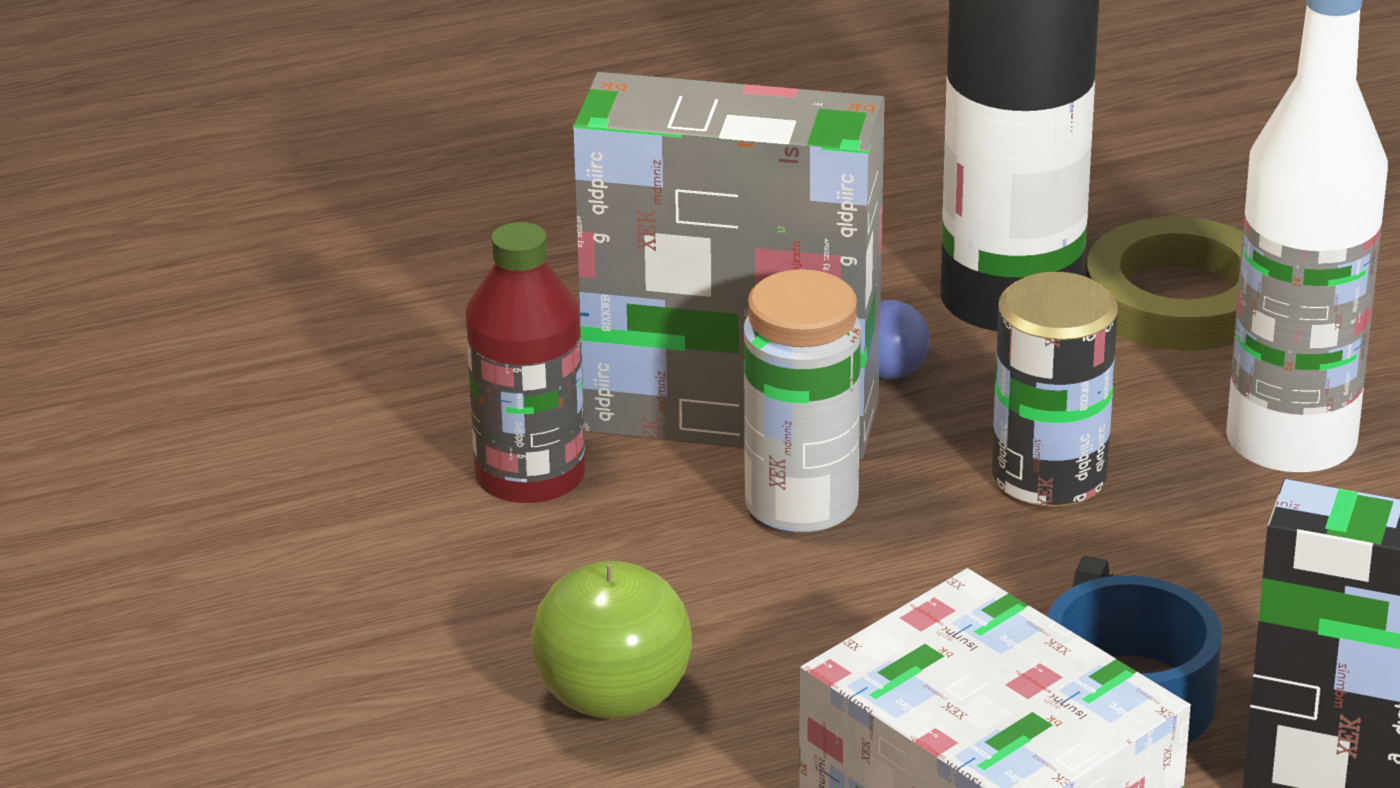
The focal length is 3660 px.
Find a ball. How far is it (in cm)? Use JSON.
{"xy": [901, 340], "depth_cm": 215.8}
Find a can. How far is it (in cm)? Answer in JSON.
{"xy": [1053, 389], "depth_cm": 202.9}
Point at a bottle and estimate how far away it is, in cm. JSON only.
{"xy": [525, 373], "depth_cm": 203.8}
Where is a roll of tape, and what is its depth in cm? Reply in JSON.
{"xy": [1170, 249], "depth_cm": 228.3}
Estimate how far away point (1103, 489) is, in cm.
209.3
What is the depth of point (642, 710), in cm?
190.8
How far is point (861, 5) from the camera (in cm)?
257.7
